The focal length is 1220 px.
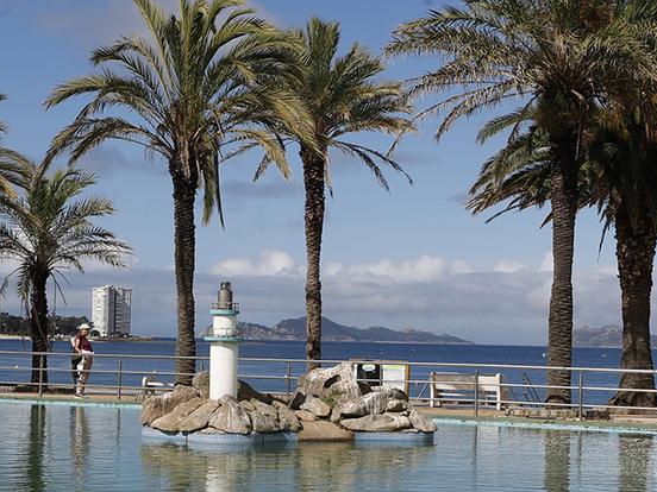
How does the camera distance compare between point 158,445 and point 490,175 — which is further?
point 490,175

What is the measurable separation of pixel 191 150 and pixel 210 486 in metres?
14.6

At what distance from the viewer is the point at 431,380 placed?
30.4 metres

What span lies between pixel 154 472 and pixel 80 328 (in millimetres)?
18099

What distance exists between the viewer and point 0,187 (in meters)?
29.2

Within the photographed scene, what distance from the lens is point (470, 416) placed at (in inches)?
1058

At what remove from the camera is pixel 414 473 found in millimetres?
16557

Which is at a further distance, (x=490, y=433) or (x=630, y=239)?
(x=630, y=239)

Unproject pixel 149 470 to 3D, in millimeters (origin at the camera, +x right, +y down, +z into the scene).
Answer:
(-2409, 3016, 16302)

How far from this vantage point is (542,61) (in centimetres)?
2691

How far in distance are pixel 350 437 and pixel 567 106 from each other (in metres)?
9.89

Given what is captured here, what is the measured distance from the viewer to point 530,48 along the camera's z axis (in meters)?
27.1

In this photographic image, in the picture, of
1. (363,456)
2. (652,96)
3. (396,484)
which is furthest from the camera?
(652,96)

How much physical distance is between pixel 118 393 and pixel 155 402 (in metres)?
8.49

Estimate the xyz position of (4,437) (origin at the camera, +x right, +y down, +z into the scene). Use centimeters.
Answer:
(-552, 327, 2058)

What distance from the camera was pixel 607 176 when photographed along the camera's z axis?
96.6ft

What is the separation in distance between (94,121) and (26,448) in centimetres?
1126

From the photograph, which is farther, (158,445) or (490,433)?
(490,433)

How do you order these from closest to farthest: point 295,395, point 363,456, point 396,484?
point 396,484 < point 363,456 < point 295,395

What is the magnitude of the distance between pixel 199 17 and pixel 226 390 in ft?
33.9

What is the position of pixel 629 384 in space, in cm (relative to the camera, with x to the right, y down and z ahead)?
(725, 335, 2965)

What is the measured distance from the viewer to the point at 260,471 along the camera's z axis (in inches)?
652

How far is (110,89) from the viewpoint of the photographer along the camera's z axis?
27.8 m
